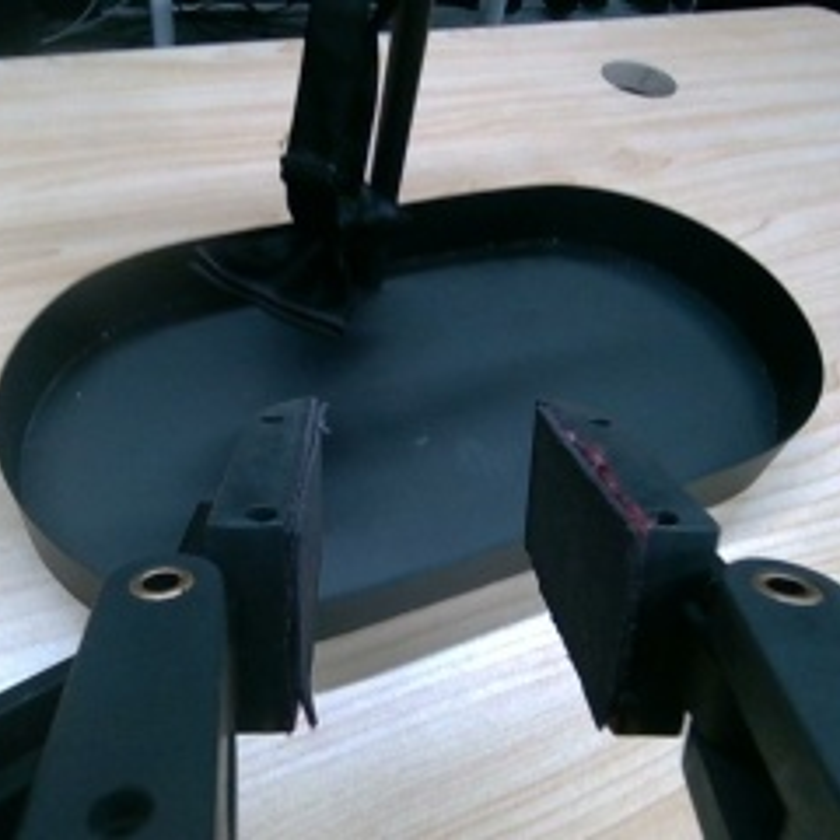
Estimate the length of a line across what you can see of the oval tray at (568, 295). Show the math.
True span ≈ 29.5 cm
Edges: (8, 481), (815, 343)
Span in pixels = √((815 − 8)² + (481 − 343)²) = 819 px
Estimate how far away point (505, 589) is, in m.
0.239
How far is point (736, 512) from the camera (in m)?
0.268
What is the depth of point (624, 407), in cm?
29.1
